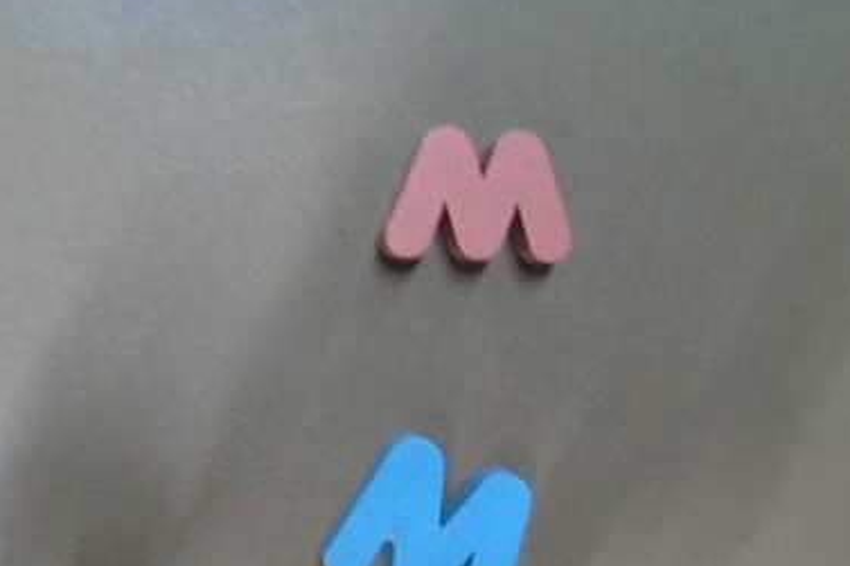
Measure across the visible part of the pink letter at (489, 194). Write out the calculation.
Physical size ~ 3.1 cm
Endpoints: (399, 191), (559, 197)
Apparent size = sqrt((559 - 399)**2 + (197 - 191)**2) = 160 px
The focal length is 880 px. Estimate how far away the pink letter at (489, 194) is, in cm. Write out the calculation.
Depth = focal length * physical size / apparent size = 880 * 3.1 / 160 = 17.1 cm
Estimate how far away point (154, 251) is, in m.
0.167
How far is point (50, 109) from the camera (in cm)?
16.1
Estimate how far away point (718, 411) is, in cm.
18.4
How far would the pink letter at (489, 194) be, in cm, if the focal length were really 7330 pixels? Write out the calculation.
Depth = focal length * physical size / apparent size = 7330 * 3.1 / 160 = 142.0 cm
